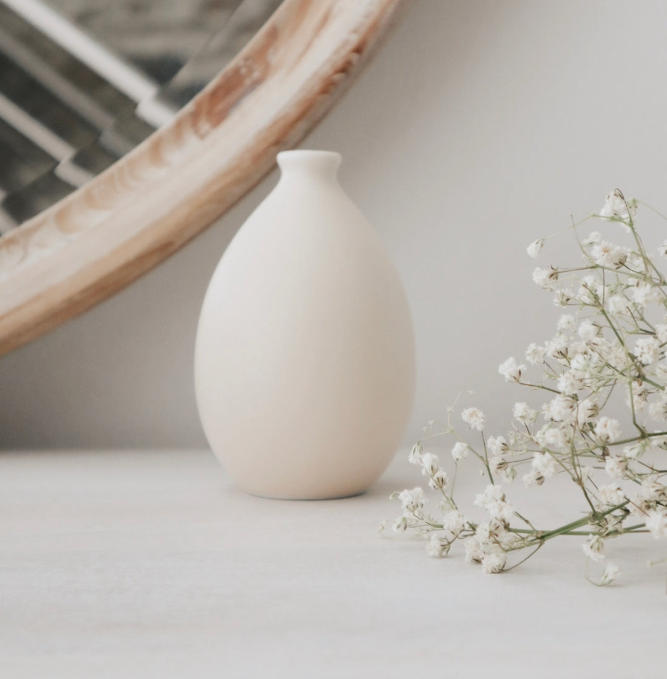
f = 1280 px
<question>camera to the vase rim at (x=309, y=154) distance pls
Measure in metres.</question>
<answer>About 0.526 metres.</answer>
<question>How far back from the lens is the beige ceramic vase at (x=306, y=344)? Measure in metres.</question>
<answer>About 0.503 metres.</answer>
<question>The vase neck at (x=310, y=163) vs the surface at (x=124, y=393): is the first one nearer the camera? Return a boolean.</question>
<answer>True</answer>
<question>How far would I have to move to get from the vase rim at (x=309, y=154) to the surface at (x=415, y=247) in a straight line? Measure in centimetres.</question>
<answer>About 15.6 centimetres.</answer>
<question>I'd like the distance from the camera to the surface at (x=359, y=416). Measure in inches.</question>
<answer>About 20.0 inches.</answer>
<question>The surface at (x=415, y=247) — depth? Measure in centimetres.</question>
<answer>About 67.0 centimetres.</answer>
